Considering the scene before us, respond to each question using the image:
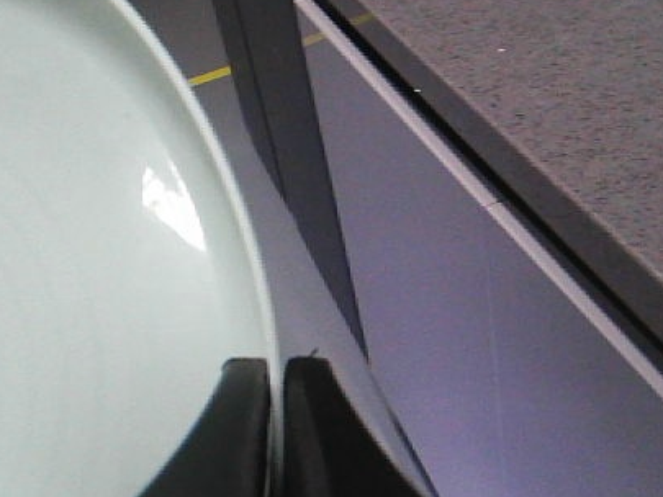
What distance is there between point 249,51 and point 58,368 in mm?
1465

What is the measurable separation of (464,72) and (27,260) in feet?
1.560

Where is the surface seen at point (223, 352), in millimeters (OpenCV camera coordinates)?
(-19, 18, 140)

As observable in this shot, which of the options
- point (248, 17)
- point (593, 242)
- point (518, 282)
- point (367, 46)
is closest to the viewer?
point (593, 242)

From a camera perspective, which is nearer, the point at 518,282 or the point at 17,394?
the point at 17,394

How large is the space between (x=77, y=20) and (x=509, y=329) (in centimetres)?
50.7

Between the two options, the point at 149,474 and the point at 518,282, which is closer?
the point at 149,474

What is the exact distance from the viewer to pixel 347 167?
94.3 centimetres

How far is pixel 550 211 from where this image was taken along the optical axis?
1.587 feet

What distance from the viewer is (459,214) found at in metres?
0.617

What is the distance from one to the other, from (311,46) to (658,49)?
45.0 cm

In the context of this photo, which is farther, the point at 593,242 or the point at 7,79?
the point at 593,242

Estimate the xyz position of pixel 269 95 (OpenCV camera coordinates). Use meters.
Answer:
(-0.117, -0.290, 1.510)

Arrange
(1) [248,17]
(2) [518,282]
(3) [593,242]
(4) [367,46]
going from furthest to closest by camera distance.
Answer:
(1) [248,17] > (4) [367,46] > (2) [518,282] > (3) [593,242]

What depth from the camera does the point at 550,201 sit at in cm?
47.9

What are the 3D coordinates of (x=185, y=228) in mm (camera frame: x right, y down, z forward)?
(-26, -4, 144)

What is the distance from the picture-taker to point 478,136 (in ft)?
1.794

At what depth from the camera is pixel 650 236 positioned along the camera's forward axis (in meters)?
0.424

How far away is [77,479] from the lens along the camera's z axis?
0.469ft

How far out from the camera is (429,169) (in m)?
0.647

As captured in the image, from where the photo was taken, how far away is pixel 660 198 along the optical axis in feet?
1.453

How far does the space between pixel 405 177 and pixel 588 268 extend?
0.272m

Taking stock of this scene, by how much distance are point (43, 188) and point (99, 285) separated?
0.070 feet
